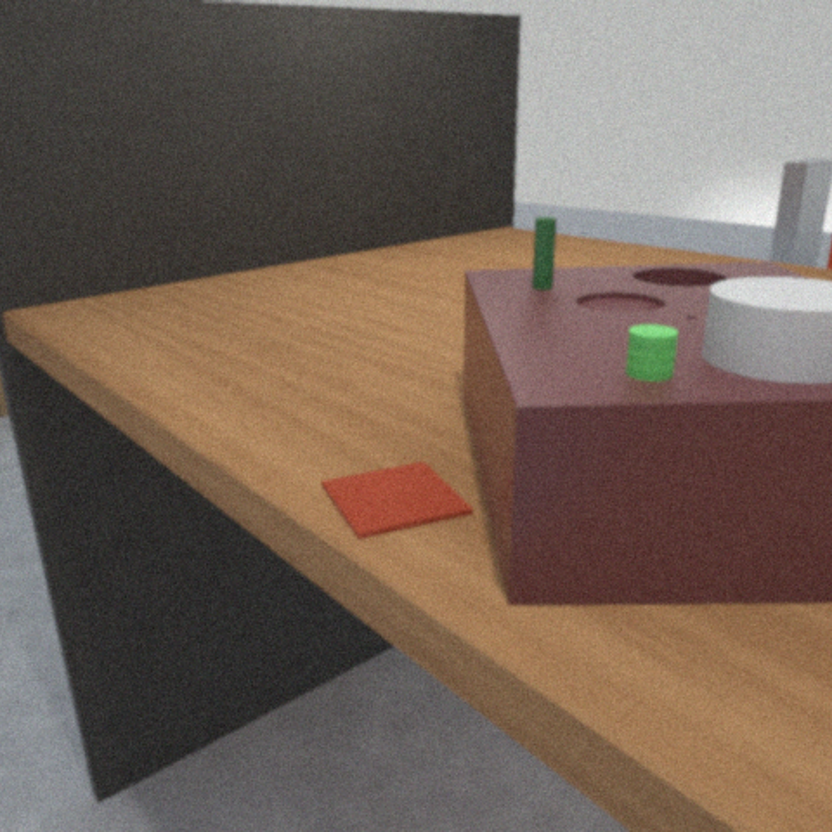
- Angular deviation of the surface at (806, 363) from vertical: 0 deg
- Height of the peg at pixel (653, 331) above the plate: 1.5 centimeters
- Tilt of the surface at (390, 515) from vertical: 90 deg
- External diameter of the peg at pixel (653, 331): 1.6 centimeters
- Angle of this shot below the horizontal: 22 deg
